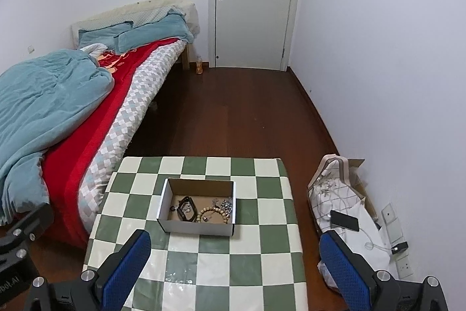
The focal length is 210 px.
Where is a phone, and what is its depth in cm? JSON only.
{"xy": [338, 219], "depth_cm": 80.6}
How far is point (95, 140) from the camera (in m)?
0.651
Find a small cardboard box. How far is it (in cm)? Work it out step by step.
Position in the image: (203, 191)
Opposite edges: (195, 234), (199, 179)
Apparent size = √((199 − 195)² + (234 − 179)²) = 55 px
Actual size ≈ 14.2 cm
Depth = focal length × actual size / apparent size = 210 × 14.2 / 55 = 54.2 cm
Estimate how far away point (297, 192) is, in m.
1.161
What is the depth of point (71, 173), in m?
0.532
